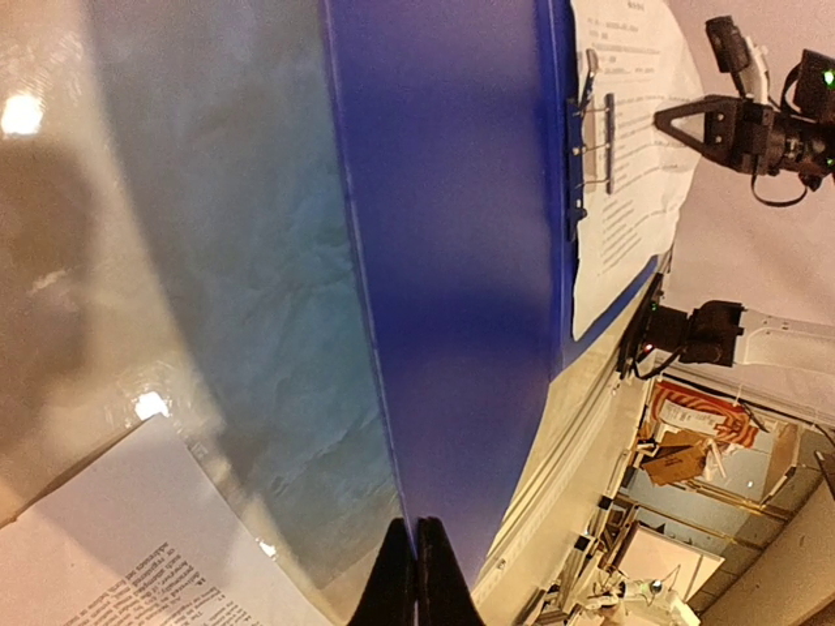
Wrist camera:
Which thirds line could the paper at (x=137, y=544) reach without crossing the centre of the frame: right or left?
Left
Which side edge of the frame is the paper at (x=137, y=544) closest to: left or right?
Left
